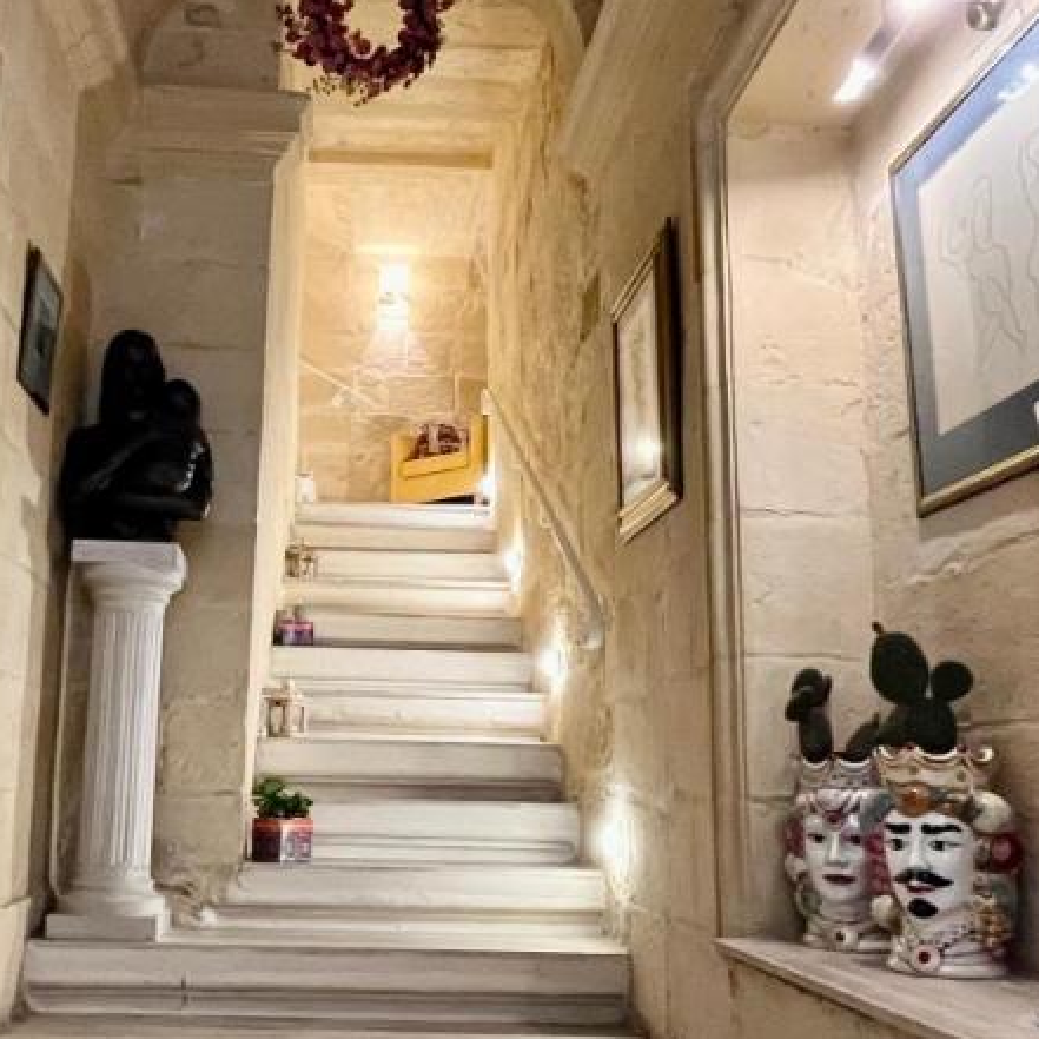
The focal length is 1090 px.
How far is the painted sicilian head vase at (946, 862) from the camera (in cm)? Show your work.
Edges: (950, 750), (955, 979)
Physical size ≈ 35.4 cm
Size in pixels = sqrt((955 - 950)^2 + (979 - 750)^2) = 229 px
Depth = focal length * physical size / size in pixels = 1090 * 35.4 / 229 = 168.5 cm
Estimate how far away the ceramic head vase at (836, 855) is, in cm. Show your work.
Edges: (833, 757), (838, 952)
Physical size ≈ 33.4 cm
Size in pixels = sqrt((838 - 833)^2 + (952 - 757)^2) = 195 px
Depth = focal length * physical size / size in pixels = 1090 * 33.4 / 195 = 186.7 cm
